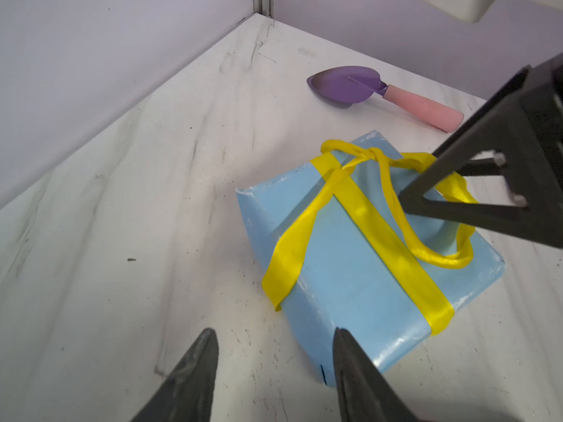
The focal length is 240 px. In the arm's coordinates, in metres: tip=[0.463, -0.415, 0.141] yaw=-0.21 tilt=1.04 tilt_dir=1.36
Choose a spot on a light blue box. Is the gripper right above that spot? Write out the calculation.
Light blue box: at (348, 293)
Where the gripper would land: (277, 356)
Gap right in the picture ≈ 0.041 m
Gap up in the picture ≈ 0.026 m
Picture right, in the arm's axes = (cos(yaw), sin(yaw)) = (cos(-0.21), sin(-0.21)) = (0.978, -0.208)
Picture up, in the arm's axes = (-sin(yaw), cos(yaw)) = (0.208, 0.978)
Move = gap right × picture right + gap up × picture up = 0.041 × (0.978, -0.208) + 0.026 × (0.208, 0.978) = (0.046, 0.017) m
Goal = tip + move = (0.463, -0.415) + (0.046, 0.017) = (0.509, -0.398) m
Length of the move = √(0.046² + 0.017²) = 0.049 m
Lined up (within 0.02 m)? 0.049 ≥ 0.02, so no
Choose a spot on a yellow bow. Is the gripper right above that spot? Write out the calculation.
Yellow bow: at (398, 255)
Where the gripper would land: (277, 356)
Gap right in the picture ≈ 0.076 m
Gap up in the picture ≈ 0.048 m
Picture right, in the arm's axes = (cos(yaw), sin(yaw)) = (cos(-0.21), sin(-0.21)) = (0.978, -0.208)
Picture up, in the arm's axes = (-sin(yaw), cos(yaw)) = (0.208, 0.978)
Move = gap right × picture right + gap up × picture up = 0.076 × (0.978, -0.208) + 0.048 × (0.208, 0.978) = (0.084, 0.031) m
Goal = tip + move = (0.463, -0.415) + (0.084, 0.031) = (0.547, -0.384) m
Length of the move = √(0.084² + 0.031²) = 0.090 m
Lined up (within 0.02 m)? 0.090 ≥ 0.02, so no
